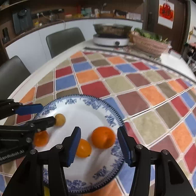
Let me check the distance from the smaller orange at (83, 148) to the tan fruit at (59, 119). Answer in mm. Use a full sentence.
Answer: Measured point to point, the smaller orange at (83, 148) and the tan fruit at (59, 119) are 76 millimetres apart.
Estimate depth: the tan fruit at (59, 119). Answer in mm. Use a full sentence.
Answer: The depth of the tan fruit at (59, 119) is 171 millimetres.
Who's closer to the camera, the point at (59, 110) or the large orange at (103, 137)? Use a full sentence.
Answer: Of the large orange at (103, 137) and the point at (59, 110), the one nearer the lens is the large orange at (103, 137).
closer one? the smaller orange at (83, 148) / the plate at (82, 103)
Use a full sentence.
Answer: The nearer to the camera, of the smaller orange at (83, 148) and the plate at (82, 103), is the smaller orange.
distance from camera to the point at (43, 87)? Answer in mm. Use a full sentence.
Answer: Measured from the camera, the point at (43, 87) is 281 millimetres away.
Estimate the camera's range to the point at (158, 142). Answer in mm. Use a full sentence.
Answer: The depth at the point at (158, 142) is 149 millimetres.
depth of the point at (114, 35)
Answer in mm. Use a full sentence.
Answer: The z-distance from the camera to the point at (114, 35) is 461 millimetres.
